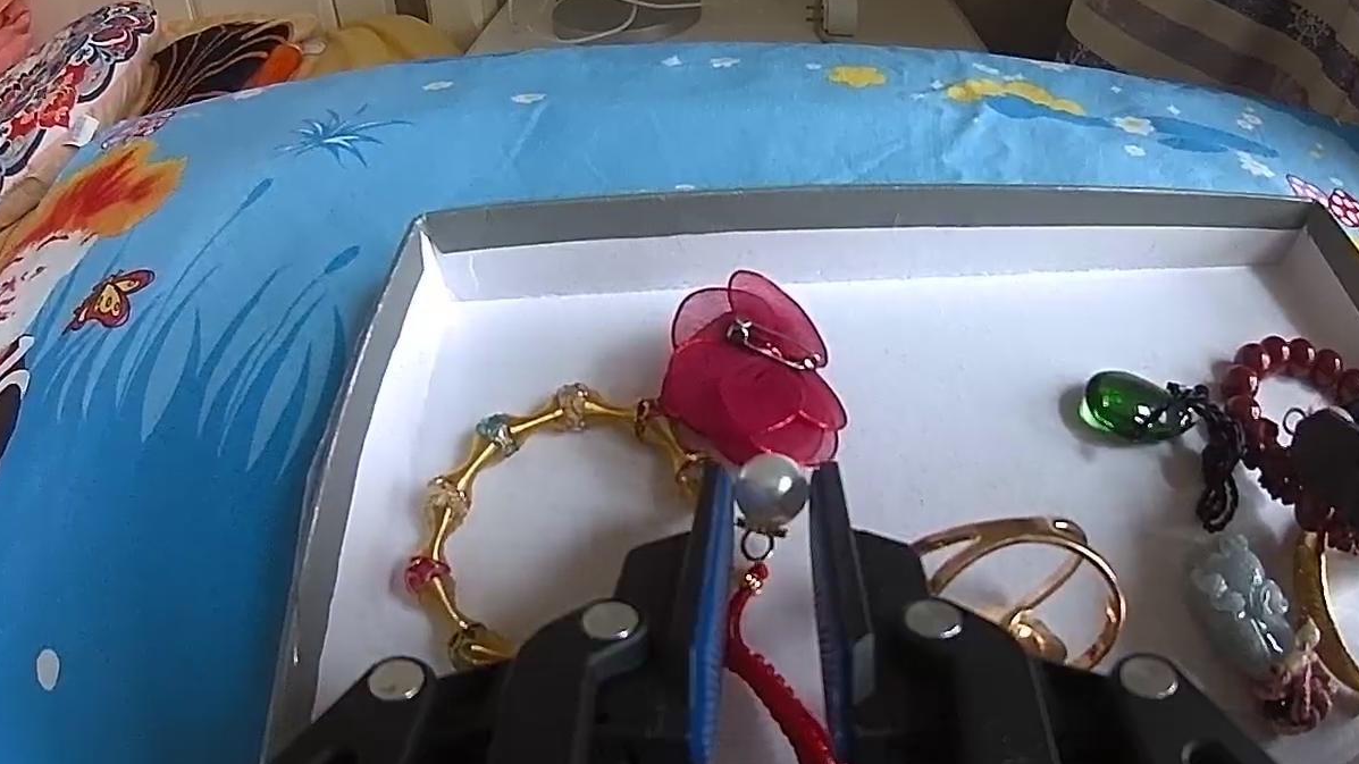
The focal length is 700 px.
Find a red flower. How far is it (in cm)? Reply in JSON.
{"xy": [753, 387], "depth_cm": 13.9}
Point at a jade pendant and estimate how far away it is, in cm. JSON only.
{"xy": [1247, 603], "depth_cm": 11.5}
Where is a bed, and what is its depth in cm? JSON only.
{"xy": [208, 274], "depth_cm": 18.2}
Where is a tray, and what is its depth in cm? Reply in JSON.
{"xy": [350, 455], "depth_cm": 12.0}
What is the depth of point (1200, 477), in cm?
15.1
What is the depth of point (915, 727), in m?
0.065
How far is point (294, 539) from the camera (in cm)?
13.2
